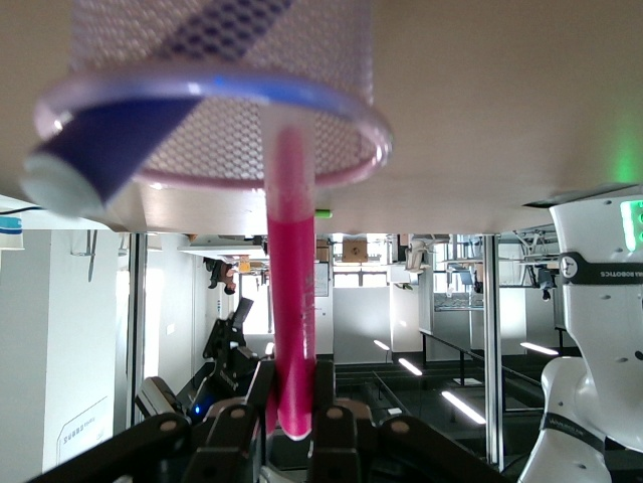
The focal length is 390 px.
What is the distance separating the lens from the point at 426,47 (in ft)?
0.707

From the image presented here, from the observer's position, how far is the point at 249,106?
110 mm

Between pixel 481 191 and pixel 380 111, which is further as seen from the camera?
pixel 481 191

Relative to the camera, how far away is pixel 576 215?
63.8 centimetres

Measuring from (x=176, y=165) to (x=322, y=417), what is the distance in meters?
0.087

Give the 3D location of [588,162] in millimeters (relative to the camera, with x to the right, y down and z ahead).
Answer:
(305, -93, 444)

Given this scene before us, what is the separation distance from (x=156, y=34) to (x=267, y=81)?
0.035m

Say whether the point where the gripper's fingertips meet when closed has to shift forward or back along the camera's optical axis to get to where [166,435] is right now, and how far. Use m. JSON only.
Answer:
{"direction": "back", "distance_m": 0.058}

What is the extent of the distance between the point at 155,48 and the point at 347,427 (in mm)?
109

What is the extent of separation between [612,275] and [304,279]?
2.215ft

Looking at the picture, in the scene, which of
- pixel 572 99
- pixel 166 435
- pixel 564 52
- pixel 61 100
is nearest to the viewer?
pixel 61 100

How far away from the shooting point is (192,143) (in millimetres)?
114

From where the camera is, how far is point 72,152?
0.225ft

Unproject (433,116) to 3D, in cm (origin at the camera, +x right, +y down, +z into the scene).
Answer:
(8.9, -10.3, 31.4)

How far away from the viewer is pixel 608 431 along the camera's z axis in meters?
0.596

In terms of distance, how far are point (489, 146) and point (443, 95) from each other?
0.139 metres

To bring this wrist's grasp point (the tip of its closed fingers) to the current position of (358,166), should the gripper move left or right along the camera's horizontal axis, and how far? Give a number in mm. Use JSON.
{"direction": "right", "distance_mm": 21}

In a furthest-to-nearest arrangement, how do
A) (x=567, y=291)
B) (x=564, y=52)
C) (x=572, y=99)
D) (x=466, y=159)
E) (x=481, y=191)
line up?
1. (x=567, y=291)
2. (x=481, y=191)
3. (x=466, y=159)
4. (x=572, y=99)
5. (x=564, y=52)

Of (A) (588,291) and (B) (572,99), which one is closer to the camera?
(B) (572,99)

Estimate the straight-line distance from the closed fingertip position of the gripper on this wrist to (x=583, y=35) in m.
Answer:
0.227

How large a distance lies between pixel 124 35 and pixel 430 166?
418mm

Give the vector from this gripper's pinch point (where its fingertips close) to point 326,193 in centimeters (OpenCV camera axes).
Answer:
(1.4, -13.9, 46.2)

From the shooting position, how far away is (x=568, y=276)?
0.653 meters

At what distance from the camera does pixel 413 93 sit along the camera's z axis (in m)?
0.273

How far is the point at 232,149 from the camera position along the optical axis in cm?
11.7

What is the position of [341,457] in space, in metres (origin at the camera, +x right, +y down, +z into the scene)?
(0.004, 0.051, 0.092)

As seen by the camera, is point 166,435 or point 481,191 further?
point 481,191
